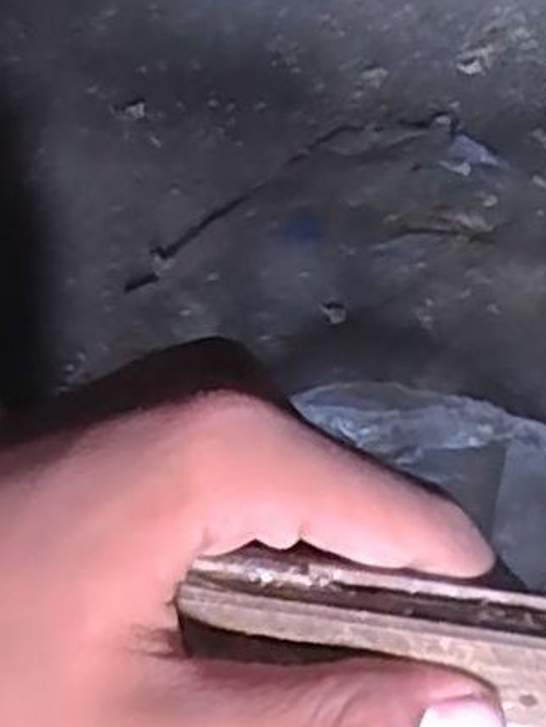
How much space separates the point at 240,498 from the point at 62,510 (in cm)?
3.1

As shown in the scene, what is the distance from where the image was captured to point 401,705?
7.29 inches

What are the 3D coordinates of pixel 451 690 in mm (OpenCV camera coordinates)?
(31, 57, 189)

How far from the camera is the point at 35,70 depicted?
764 millimetres

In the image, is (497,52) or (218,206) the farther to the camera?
(497,52)

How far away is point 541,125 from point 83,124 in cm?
35.1

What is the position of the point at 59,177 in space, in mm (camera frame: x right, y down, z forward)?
(-157, -138, 729)

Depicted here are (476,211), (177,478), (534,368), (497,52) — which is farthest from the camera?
(497,52)

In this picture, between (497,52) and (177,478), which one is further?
(497,52)

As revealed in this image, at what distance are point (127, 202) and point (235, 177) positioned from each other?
0.080 meters

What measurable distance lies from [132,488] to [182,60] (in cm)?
67.0

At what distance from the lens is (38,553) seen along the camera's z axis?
0.181 m

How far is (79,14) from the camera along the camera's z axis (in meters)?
0.827

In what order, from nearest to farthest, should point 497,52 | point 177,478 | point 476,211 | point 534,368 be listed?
point 177,478, point 534,368, point 476,211, point 497,52

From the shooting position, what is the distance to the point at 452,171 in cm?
72.6

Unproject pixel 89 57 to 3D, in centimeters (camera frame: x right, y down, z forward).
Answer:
(-14.6, -24.5, 78.2)

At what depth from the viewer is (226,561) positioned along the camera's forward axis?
0.197 m

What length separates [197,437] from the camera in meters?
0.179

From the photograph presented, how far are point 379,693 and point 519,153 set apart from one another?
0.622 metres

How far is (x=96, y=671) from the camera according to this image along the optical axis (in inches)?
7.02

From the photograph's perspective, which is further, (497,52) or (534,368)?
(497,52)

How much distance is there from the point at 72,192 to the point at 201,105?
0.406 ft

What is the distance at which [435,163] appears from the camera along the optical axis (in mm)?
731
